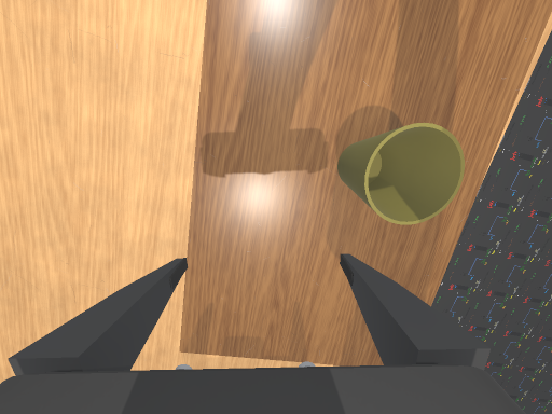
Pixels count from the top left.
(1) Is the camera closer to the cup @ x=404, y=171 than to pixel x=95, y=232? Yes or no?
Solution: yes
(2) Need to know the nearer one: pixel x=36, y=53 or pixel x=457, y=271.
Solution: pixel x=36, y=53
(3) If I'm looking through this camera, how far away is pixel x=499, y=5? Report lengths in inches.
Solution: 10.2 inches
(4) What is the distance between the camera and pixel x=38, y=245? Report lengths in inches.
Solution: 12.0 inches
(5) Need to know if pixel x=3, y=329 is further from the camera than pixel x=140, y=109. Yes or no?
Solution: yes
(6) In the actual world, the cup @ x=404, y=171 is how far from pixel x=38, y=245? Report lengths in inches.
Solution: 18.9 inches
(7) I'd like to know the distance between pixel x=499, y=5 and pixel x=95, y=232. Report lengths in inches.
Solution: 22.4 inches
